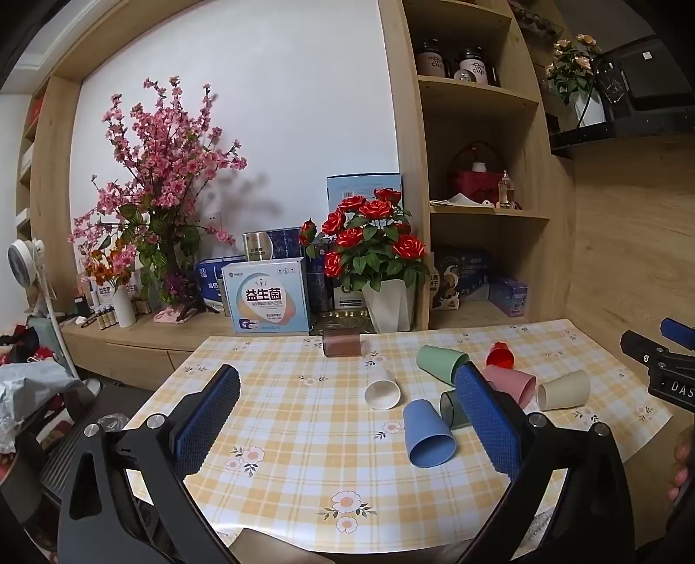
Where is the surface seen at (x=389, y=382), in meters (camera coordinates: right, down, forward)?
(0.084, 0.183, 0.491)

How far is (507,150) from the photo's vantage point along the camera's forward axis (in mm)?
770

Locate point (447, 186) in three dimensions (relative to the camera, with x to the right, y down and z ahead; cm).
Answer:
(37.2, -37.4, 88.2)

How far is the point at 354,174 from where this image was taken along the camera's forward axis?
966 mm

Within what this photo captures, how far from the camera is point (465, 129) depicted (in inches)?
32.53

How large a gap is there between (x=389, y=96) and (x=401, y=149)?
0.283 m

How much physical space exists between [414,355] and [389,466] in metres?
0.334

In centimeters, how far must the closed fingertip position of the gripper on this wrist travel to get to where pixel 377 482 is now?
29.7

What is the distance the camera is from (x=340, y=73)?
0.837 metres

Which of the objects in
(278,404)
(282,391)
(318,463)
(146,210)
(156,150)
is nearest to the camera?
(318,463)

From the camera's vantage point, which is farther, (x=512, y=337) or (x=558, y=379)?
(x=512, y=337)

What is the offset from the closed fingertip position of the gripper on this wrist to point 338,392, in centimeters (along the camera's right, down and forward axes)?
(-1.4, 17.7, 38.2)

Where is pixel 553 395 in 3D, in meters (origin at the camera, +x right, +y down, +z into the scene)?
(0.374, 0.193, 0.344)

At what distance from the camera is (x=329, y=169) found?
0.967m

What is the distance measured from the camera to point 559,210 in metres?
0.602

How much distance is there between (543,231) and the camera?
0.659 m

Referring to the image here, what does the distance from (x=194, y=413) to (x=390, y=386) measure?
465mm

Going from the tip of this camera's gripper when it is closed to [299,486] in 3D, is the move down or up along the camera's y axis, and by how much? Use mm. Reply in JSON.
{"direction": "down", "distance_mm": 246}

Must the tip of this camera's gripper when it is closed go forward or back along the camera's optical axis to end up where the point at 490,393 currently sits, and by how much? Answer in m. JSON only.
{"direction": "back", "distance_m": 0.048}

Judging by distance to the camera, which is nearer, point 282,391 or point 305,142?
point 282,391

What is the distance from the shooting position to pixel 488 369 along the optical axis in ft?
1.481

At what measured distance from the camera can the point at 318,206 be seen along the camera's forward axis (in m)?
1.016

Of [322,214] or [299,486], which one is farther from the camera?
[322,214]

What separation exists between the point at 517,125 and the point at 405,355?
2.831ft

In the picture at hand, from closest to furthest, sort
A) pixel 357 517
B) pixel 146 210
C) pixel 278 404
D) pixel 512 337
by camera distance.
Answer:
pixel 357 517, pixel 278 404, pixel 512 337, pixel 146 210

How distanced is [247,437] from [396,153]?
1016 mm

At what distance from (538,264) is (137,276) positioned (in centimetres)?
169.9
